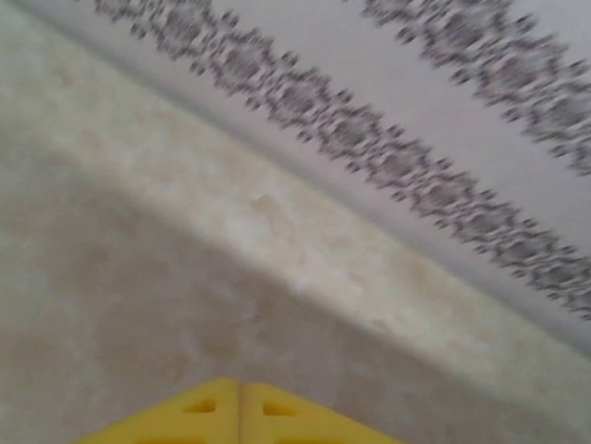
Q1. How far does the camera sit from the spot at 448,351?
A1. Close to 0.540 m.

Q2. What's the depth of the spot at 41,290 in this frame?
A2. The camera is 0.326 m from the spot at 41,290.

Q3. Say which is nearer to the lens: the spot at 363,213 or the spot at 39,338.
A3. The closer one is the spot at 39,338.

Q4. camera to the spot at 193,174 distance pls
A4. Maybe 0.453 m.

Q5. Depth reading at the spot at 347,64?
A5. It's about 0.442 m away.

